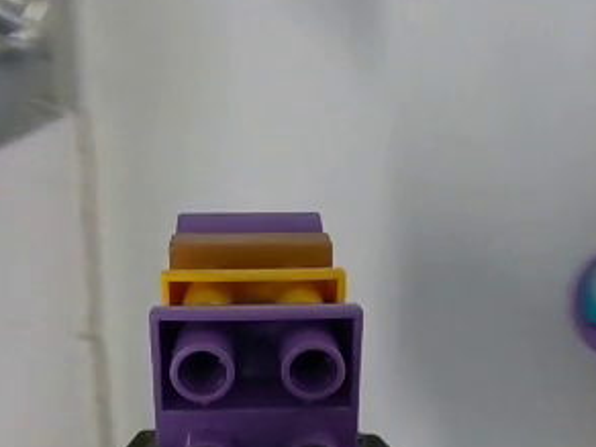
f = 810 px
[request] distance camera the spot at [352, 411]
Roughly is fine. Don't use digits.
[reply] one hundred twenty-two millimetres
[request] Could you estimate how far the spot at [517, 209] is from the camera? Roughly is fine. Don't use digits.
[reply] three hundred twelve millimetres
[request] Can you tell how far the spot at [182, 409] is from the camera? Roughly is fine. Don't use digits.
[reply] one hundred nineteen millimetres
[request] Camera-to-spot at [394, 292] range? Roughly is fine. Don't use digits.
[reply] three hundred thirty-one millimetres
